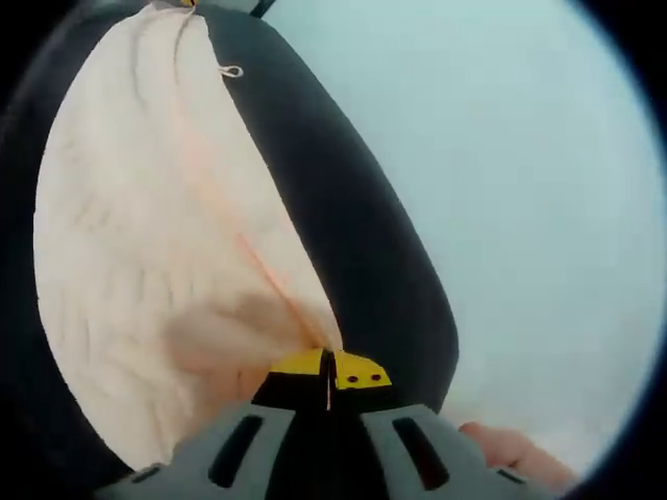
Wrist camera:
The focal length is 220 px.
nearer the camera? the point at column 336, row 208 or the point at column 380, row 124 -> The point at column 336, row 208.
Looking at this photo, is the point at column 485, row 201 or the point at column 361, row 256 farther from where the picture was taken? -> The point at column 485, row 201.
What is the distance between the camera and the point at column 478, row 205? -> 29.5 cm.
For the log: distance between the point at column 336, row 208 and the point at column 361, row 256? -> 5.5 cm.
Tell me how far into the scene the point at column 498, row 223 sits, measured from the camera. -> 27.8 cm.
does the point at column 365, row 141 exceed 71 cm in distance from the camera
(Y/N) -> N.
What is the distance between the point at column 485, row 201 and the point at column 380, row 124, measured point to point? -> 23.8 cm.
